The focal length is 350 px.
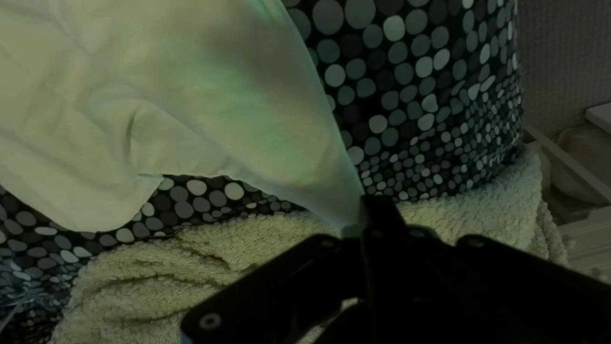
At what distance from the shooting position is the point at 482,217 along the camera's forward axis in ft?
1.528

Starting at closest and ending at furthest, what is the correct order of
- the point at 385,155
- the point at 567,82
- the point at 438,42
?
the point at 438,42
the point at 385,155
the point at 567,82

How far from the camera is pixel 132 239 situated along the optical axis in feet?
1.419

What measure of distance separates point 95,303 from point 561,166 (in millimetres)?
1194

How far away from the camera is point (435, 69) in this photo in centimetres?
36.0

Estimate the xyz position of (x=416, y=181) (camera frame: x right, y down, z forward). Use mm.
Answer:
(134, 11, 423)

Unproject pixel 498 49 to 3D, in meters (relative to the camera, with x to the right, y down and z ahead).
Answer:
(0.225, -0.143, 0.410)

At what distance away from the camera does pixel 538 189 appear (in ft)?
1.818

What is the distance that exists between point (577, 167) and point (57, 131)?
1.226m

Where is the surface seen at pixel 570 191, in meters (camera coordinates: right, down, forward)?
(0.774, 0.056, 1.018)

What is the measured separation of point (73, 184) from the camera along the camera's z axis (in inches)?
15.73

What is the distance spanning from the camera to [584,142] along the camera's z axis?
43.44 inches

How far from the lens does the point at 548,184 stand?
1.086 meters

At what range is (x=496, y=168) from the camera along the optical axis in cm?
48.5

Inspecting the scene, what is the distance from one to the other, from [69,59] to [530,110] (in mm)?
1249

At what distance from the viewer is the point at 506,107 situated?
1.551 ft

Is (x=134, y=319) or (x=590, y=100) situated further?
(x=590, y=100)

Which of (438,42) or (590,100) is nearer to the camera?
(438,42)

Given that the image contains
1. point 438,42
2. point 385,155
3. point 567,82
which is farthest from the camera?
point 567,82

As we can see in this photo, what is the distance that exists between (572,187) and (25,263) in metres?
1.268

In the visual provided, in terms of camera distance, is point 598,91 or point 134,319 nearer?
point 134,319

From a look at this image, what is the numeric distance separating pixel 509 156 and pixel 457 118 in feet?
0.550

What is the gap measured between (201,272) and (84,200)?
15.8 centimetres
